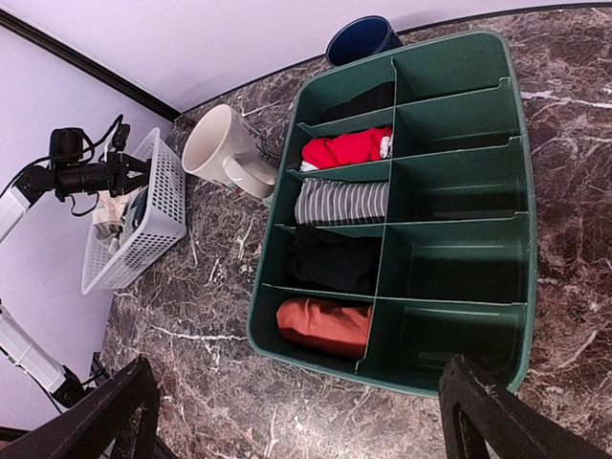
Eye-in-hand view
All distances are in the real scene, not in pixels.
the spot at (138, 100) → the spot at (386, 363) length	904mm
the spot at (284, 360) distance from lens	255mm
the spot at (519, 246) distance to camera	232mm
closer: the spot at (138, 100) or the spot at (457, 98)	The spot at (457, 98)
estimated depth of the spot at (386, 363)	259mm
estimated depth of the spot at (149, 292)	615mm
